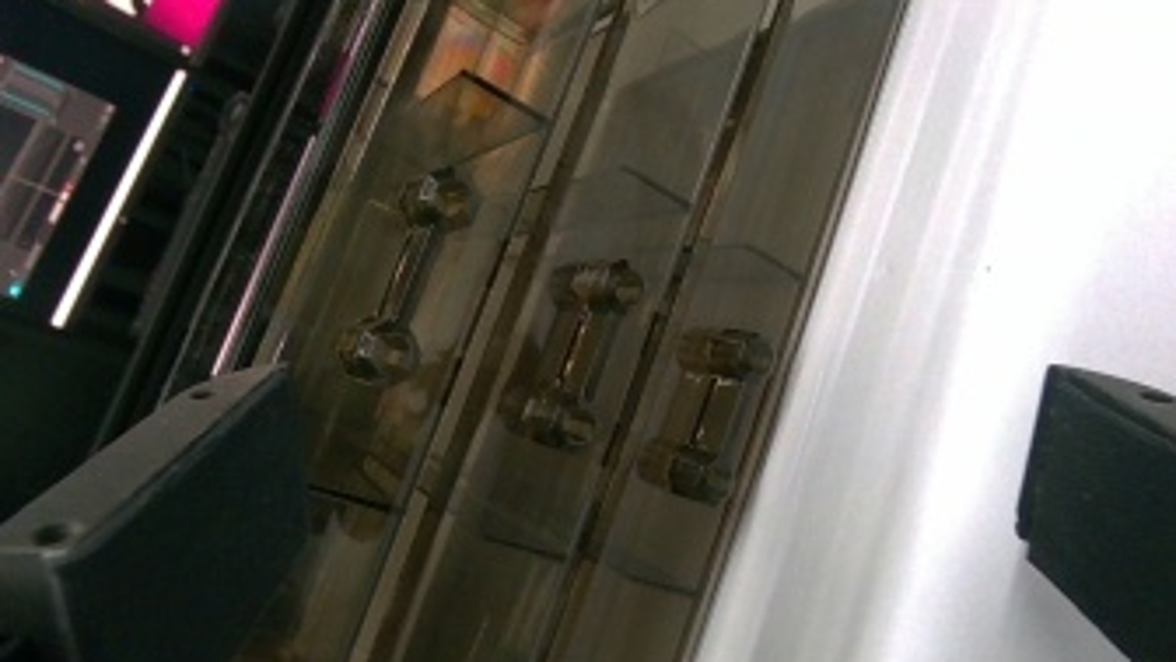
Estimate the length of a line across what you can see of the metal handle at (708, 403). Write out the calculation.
Real size ≈ 3.3 cm
Edge pixels: (678, 491), (733, 332)
Size in the image = √((733 - 678)² + (491 - 332)²) = 168 px
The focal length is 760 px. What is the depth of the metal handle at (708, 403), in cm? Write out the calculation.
Depth = focal length · real size / size in the image = 760 · 3.3 / 168 = 14.9 cm
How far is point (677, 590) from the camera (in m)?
0.16
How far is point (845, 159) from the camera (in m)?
0.17
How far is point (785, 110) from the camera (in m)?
0.16
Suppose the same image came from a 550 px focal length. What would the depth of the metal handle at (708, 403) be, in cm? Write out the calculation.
Depth = focal length · real size / size in the image = 550 · 3.3 / 168 = 10.8 cm
